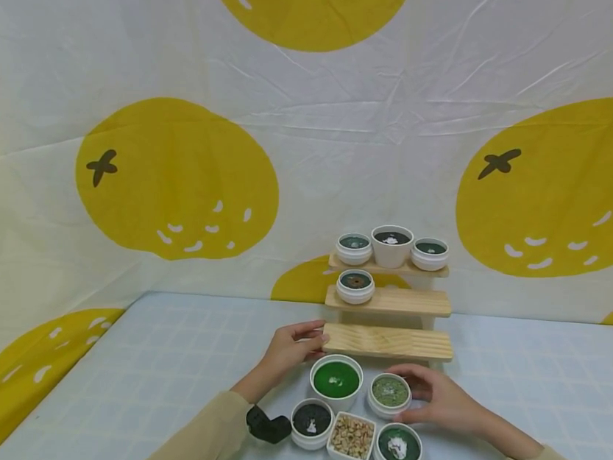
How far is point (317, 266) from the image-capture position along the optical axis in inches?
25.80

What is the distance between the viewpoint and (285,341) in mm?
516

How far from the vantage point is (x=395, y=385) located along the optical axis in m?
0.49

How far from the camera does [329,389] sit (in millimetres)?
479

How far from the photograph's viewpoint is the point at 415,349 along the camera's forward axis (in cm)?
52.2

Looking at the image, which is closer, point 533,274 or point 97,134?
point 97,134

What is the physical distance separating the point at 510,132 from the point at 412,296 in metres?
0.32

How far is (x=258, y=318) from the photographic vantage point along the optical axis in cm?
66.9

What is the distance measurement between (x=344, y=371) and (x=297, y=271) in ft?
0.75

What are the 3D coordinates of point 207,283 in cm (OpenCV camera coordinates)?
(-19.8, 11.9, 70.6)

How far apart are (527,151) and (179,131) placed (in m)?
0.51

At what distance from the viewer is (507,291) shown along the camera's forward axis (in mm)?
605

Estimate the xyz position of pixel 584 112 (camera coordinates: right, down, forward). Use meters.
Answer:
(0.362, -0.170, 0.415)

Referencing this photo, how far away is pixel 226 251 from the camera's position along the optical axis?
65.6 centimetres

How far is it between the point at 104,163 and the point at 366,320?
1.756ft

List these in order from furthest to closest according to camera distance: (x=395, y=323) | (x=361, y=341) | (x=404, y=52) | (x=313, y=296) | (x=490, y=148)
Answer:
(x=313, y=296)
(x=395, y=323)
(x=361, y=341)
(x=490, y=148)
(x=404, y=52)

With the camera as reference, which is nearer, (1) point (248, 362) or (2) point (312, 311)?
(1) point (248, 362)

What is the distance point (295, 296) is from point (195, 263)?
212mm

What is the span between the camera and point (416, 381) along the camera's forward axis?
1.661ft

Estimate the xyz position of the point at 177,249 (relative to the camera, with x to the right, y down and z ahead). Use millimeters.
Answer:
(-245, 42, 668)

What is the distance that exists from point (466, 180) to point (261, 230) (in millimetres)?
358

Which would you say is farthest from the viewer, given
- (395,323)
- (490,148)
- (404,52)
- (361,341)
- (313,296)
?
(313,296)

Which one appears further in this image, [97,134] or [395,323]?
[395,323]
